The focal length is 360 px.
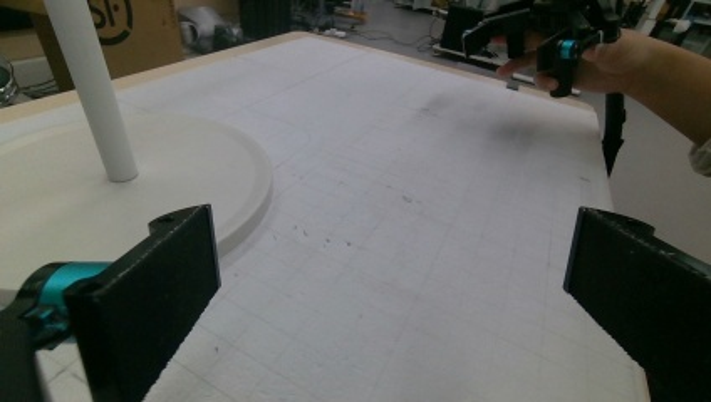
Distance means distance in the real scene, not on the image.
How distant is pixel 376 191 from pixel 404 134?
4.99 inches

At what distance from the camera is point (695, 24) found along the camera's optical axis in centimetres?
356.9

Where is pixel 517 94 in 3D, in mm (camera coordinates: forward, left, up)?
(610, -276, 178)

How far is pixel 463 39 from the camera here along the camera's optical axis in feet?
1.33

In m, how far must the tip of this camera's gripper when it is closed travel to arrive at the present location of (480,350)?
0.12

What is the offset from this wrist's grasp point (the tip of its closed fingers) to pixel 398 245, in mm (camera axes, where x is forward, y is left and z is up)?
(139, -20, -25)

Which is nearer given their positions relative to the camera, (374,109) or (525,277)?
(525,277)

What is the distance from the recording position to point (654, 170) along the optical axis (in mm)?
2014

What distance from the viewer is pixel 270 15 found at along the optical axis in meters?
2.47

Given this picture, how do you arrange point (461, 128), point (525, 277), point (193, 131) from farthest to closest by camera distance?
point (461, 128)
point (193, 131)
point (525, 277)

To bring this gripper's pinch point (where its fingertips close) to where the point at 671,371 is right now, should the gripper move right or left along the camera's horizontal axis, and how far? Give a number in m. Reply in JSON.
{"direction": "right", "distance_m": 0.046}

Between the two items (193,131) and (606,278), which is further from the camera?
(193,131)

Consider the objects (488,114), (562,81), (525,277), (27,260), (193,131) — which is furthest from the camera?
(488,114)

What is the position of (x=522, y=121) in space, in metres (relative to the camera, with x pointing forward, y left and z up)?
(0.493, -0.229, 0.108)

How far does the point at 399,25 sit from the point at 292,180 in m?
3.81

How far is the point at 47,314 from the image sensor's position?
0.214 ft

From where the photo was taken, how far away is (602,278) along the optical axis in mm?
79

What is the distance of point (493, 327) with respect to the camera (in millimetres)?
203

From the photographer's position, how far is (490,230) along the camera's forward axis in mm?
279

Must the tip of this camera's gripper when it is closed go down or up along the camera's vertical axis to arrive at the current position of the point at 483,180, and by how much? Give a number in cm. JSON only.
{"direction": "up", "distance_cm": 2.6}

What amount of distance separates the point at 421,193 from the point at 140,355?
0.27 metres

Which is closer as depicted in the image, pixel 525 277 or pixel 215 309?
pixel 215 309

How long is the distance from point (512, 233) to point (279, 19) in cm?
263.8

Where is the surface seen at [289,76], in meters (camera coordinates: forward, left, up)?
(0.523, 0.093, 0.179)

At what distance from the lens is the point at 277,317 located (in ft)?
0.63

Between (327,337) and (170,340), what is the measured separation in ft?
0.39

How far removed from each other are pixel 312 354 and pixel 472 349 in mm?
83
